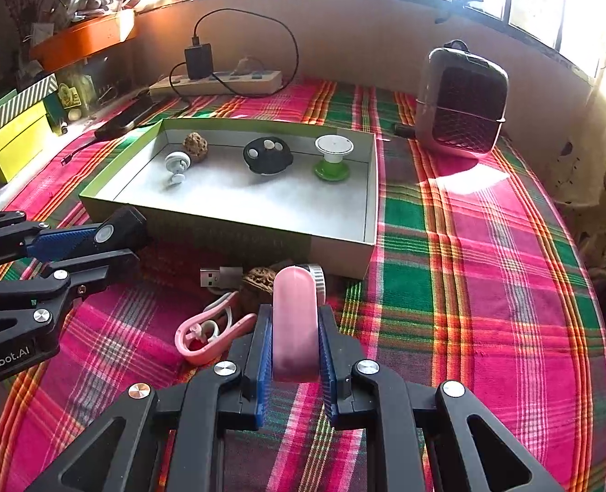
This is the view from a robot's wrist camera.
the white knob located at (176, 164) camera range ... 0.243 m
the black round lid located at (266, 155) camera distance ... 0.247 m
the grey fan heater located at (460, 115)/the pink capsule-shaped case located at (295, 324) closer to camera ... the pink capsule-shaped case
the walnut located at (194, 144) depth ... 0.252 m
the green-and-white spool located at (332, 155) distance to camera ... 0.238 m
